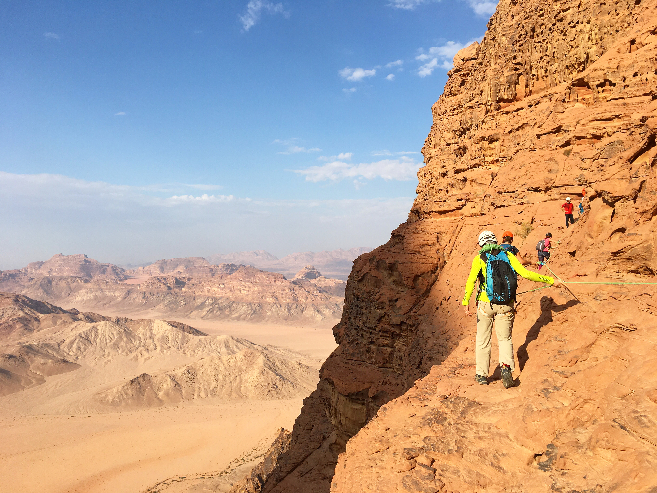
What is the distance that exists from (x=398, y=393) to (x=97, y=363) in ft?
202

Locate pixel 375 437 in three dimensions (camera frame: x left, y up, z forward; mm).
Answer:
(-584, -2355, 4621)

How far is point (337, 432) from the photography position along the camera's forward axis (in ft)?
47.4

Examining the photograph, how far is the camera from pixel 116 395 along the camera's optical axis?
140ft

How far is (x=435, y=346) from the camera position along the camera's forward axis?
30.5ft

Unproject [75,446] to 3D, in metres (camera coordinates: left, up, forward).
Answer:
(19.87, -15.76, 29.48)

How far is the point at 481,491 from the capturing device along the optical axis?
345cm

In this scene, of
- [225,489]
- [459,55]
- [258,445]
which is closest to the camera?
[459,55]

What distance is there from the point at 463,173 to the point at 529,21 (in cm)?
586

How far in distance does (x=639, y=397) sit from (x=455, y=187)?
11577 mm

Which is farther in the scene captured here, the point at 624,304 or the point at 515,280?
the point at 515,280

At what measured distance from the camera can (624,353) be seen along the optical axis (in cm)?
366

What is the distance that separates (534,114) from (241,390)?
46395 millimetres

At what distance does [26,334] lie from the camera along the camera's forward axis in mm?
67812

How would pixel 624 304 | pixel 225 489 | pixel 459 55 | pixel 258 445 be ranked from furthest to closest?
pixel 258 445 → pixel 225 489 → pixel 459 55 → pixel 624 304

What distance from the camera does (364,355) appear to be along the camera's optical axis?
45.7ft

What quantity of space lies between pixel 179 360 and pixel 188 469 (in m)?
38.1

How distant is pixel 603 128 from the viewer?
29.8ft

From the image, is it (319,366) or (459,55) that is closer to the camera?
(459,55)

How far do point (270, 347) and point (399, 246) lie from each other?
211 ft

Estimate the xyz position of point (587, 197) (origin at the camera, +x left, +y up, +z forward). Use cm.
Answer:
(-444, 84, 642)

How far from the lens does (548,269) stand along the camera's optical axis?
5.12 metres

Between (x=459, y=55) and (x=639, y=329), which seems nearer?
(x=639, y=329)
